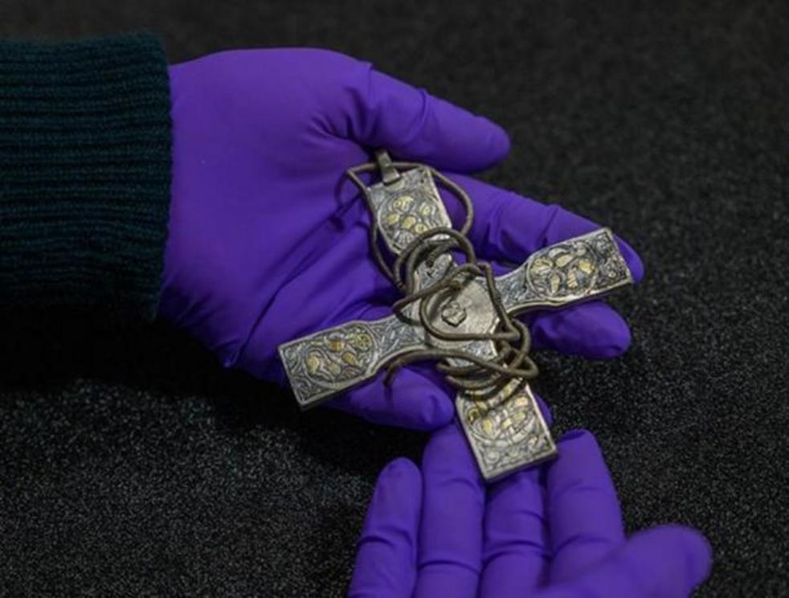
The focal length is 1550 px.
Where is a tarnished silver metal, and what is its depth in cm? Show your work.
Position in the image: (468, 310)
Opposite edges: (280, 346), (631, 281)
Span in the image = sqrt((631 - 280)^2 + (346 - 281)^2) = 357 px
Actual span ≈ 11.2 cm
Distance from the camera = focal length * actual span / span in the image = 1550 * 11.2 / 357 = 48.6 cm
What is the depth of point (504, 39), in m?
0.62
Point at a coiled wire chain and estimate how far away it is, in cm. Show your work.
Position in the image: (443, 288)
Opposite edges: (378, 153), (498, 387)
Span in the image = sqrt((498 - 378)^2 + (387 - 153)^2) = 263 px
Actual span ≈ 8.2 cm
Distance from the camera = focal length * actual span / span in the image = 1550 * 8.2 / 263 = 48.3 cm
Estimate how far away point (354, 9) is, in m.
0.64
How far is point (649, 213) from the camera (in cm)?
56.5
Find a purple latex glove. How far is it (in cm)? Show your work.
Position in the image: (316, 222)
Opposite edges: (176, 149), (626, 342)
Span in the image = sqrt((626 - 176)^2 + (342 - 149)^2) = 490 px
Actual span ≈ 16.1 cm
Distance from the camera = focal length * actual span / span in the image = 1550 * 16.1 / 490 = 50.9 cm
